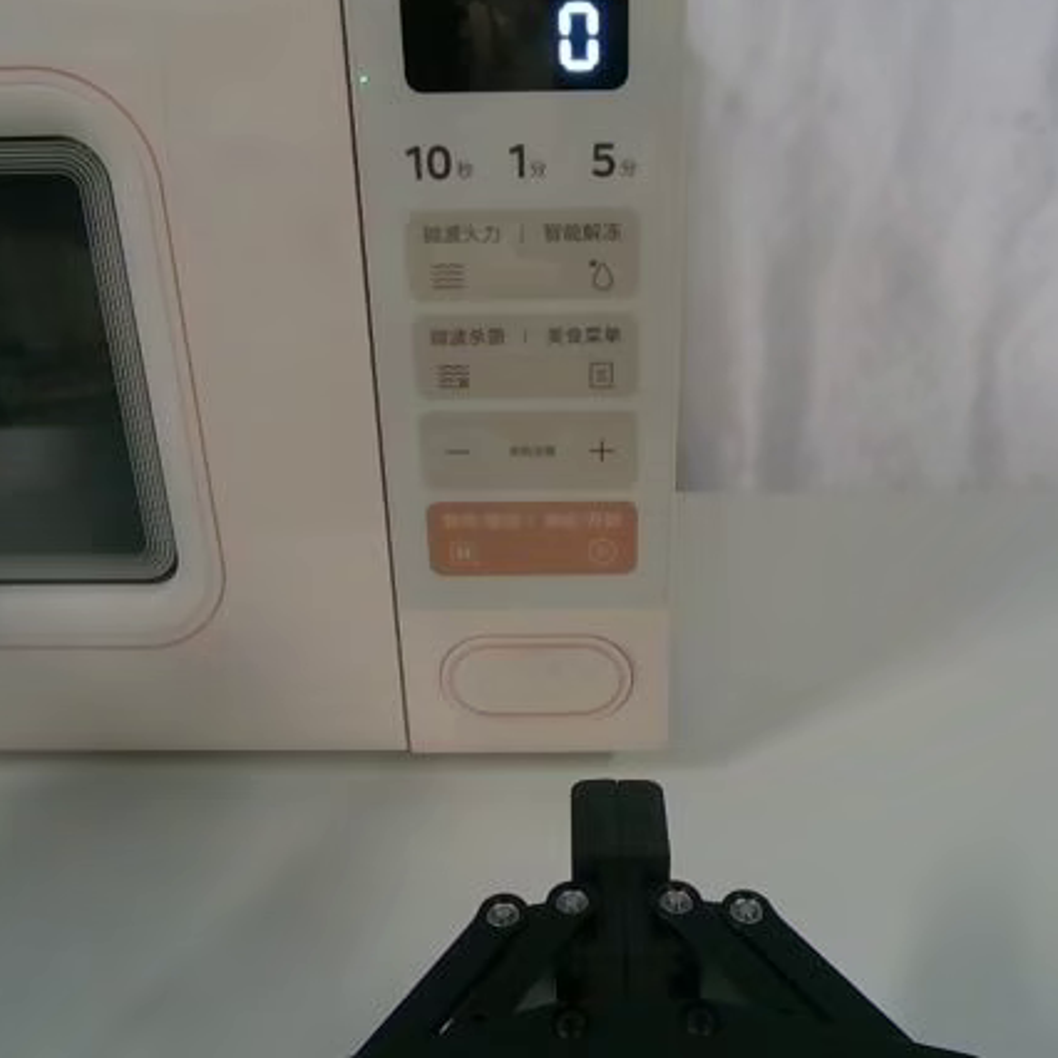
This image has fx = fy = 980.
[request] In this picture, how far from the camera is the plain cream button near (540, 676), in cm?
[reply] 29.0 centimeters
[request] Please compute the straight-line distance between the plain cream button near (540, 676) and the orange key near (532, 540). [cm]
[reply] 4.5 centimeters
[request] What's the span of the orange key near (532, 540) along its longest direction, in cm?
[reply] 5.8 centimeters
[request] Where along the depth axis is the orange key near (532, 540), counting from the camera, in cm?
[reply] 27.2 centimeters
